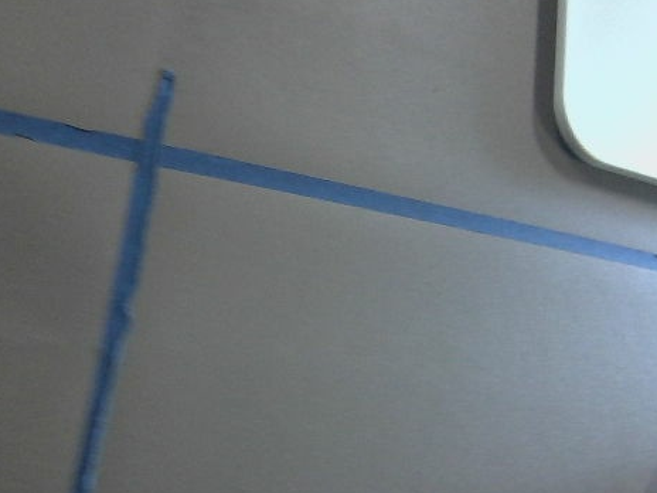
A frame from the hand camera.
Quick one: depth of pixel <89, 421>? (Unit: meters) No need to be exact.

Approximately 0.24 m

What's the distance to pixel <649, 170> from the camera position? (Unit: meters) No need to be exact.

Approximately 0.36 m

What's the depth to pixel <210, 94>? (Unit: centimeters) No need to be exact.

Approximately 28 cm

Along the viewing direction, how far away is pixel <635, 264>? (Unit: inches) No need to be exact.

Approximately 14 in

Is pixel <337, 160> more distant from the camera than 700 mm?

No

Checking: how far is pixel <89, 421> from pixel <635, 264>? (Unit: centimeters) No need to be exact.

Approximately 29 cm

